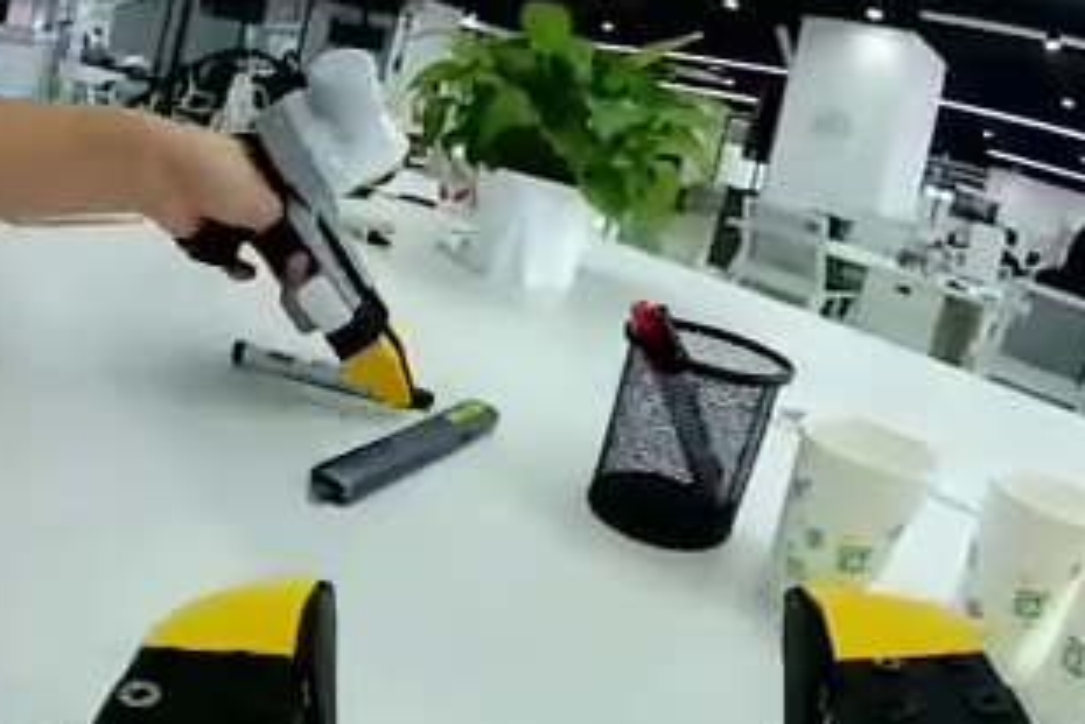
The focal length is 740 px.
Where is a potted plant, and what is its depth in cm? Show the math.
Location: (575, 131)
Edges: (524, 10), (608, 217)
Apparent size = √((608 - 524)² + (217 - 10)²) = 223 px
Actual size ≈ 25.4 cm
Depth = focal length × actual size / apparent size = 740 × 25.4 / 223 = 84.3 cm
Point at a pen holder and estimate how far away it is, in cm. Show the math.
Location: (684, 428)
Edges: (614, 413), (753, 460)
Apparent size = √((753 - 614)² + (460 - 413)²) = 147 px
Actual size ≈ 7.2 cm
Depth = focal length × actual size / apparent size = 740 × 7.2 / 147 = 36.2 cm
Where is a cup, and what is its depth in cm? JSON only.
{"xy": [866, 473], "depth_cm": 28.1}
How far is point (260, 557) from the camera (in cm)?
25.7
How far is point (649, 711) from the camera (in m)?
0.220
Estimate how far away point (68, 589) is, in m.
0.199
